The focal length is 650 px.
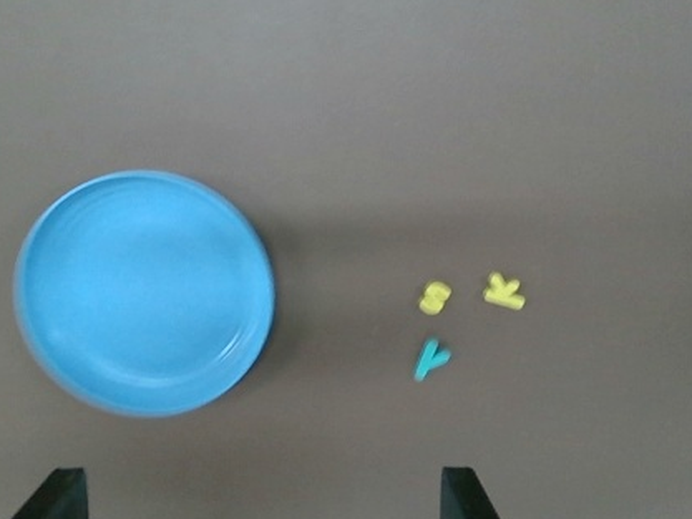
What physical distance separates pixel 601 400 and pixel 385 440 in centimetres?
18.9

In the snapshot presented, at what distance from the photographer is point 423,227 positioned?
52.2cm

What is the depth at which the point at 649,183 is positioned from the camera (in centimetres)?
52.7

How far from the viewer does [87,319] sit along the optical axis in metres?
0.511

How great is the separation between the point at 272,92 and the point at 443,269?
0.646 feet

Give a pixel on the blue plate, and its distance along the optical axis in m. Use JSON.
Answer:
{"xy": [145, 294], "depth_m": 0.511}

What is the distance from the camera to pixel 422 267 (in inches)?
20.84

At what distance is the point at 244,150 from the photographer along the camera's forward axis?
49.6 centimetres

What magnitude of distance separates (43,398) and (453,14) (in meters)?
0.456

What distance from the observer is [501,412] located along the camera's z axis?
1.858 ft

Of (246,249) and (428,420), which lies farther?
(428,420)

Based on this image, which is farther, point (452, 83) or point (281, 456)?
point (281, 456)

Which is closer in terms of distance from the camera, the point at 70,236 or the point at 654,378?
the point at 70,236

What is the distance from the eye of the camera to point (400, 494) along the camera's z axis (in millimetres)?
579

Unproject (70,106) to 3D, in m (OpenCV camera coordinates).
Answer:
(-0.212, -0.117, 0.478)

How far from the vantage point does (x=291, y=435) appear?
21.92 inches

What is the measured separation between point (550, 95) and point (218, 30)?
0.259 meters

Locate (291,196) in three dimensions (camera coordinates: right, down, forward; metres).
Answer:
(-0.044, -0.050, 0.508)
